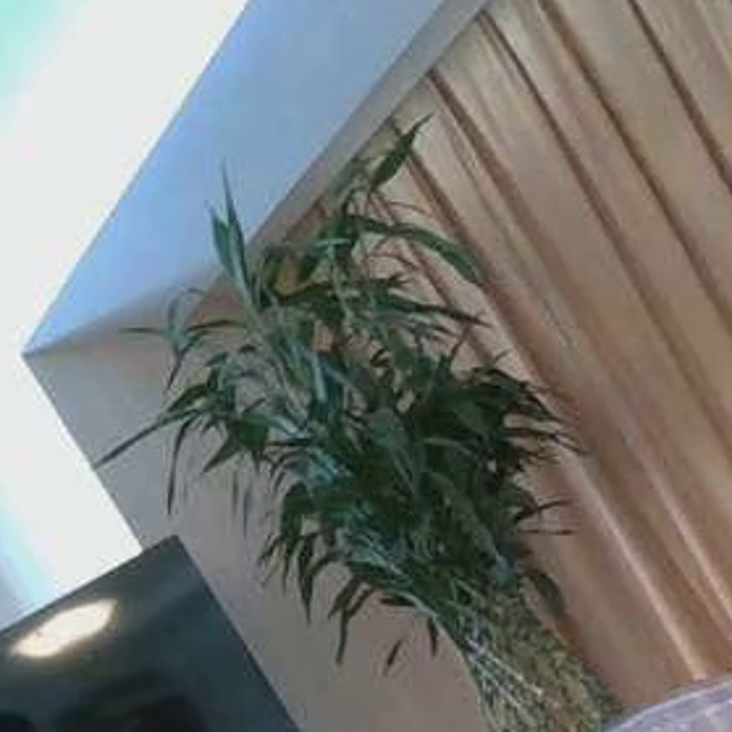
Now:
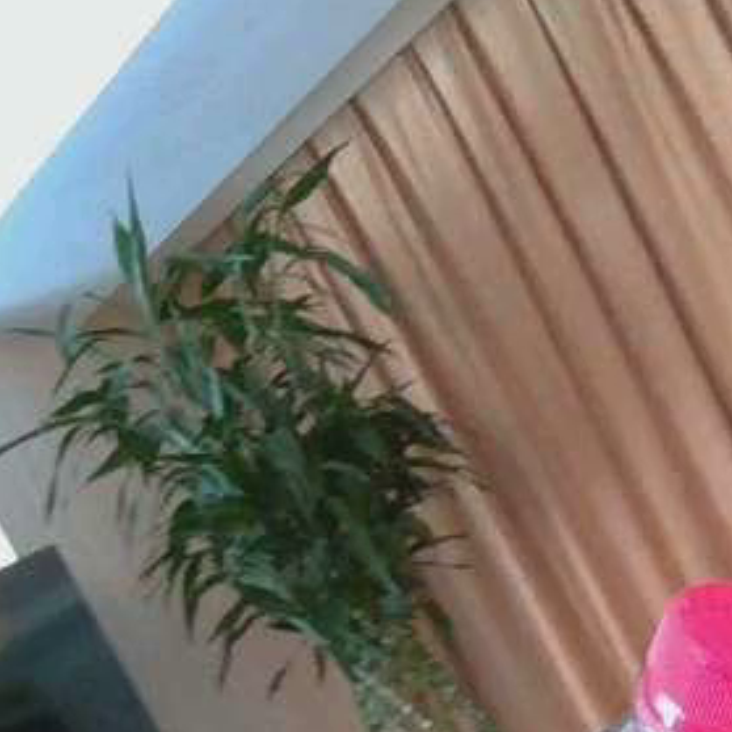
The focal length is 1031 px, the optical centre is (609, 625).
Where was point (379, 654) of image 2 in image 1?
[488, 624]
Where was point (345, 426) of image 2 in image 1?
[443, 400]
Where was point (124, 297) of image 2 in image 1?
[225, 290]
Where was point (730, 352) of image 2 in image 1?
out of view
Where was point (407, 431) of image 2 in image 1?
[505, 401]
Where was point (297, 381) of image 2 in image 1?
[395, 359]
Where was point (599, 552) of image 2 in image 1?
[701, 510]
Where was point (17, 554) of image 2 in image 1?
[141, 546]
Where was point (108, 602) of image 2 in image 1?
[230, 586]
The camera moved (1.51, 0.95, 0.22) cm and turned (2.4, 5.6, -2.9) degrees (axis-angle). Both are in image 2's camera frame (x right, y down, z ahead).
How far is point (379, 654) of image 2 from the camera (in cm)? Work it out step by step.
Same point in image 1: (488, 624)
Lens distortion: small
With the camera's turn undone = (488, 624) rotated by (-2.4, -5.6, 2.9) degrees = (383, 659)
Parallax in y = 659 - 654 = 5 px, too small to triangulate
Depth by eye ~ 221.2 cm
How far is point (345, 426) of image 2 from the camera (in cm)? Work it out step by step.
Same point in image 1: (443, 400)
Lens distortion: small
With the camera's turn undone = (443, 400) rotated by (-2.4, -5.6, 2.9) degrees = (350, 430)
Parallax in x = 350 - 345 = 5 px, too small to triangulate
Depth by eye ~ 211.3 cm
